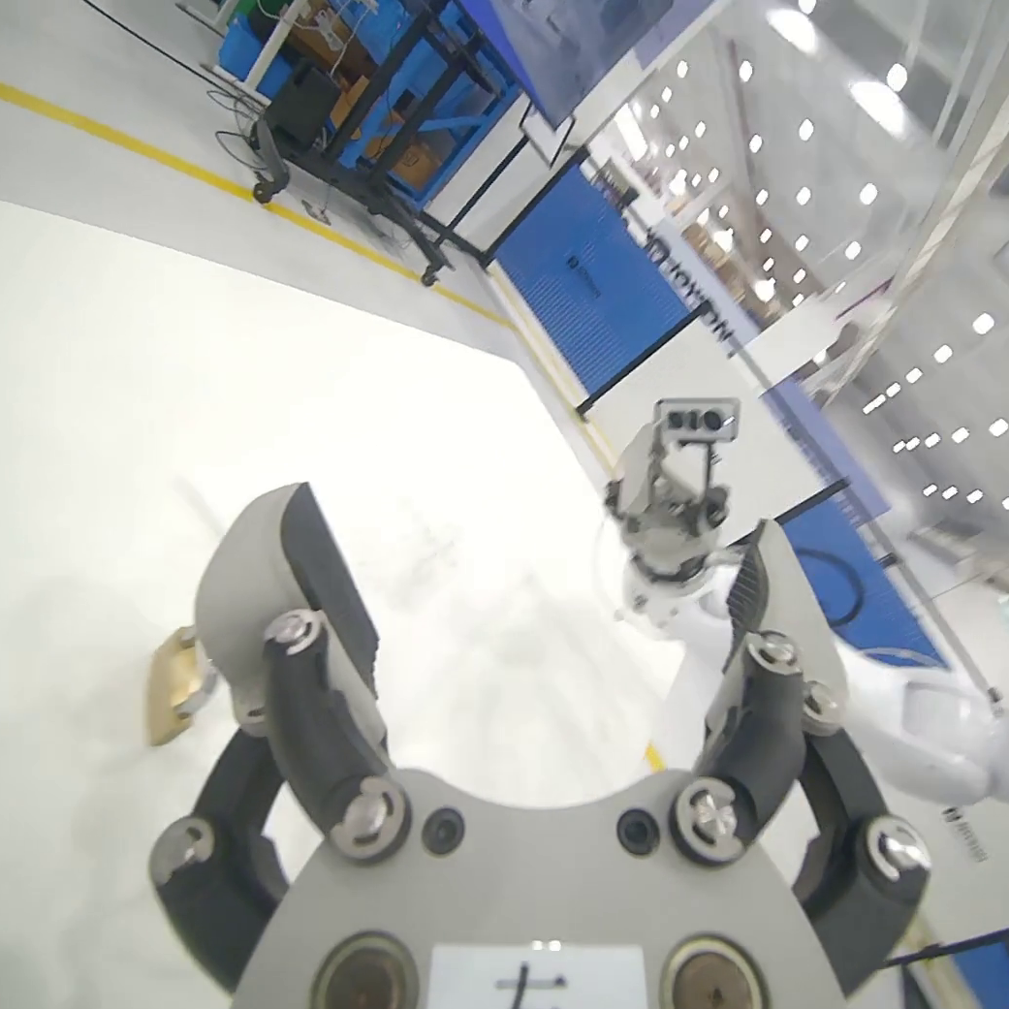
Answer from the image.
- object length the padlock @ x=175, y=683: 5 cm
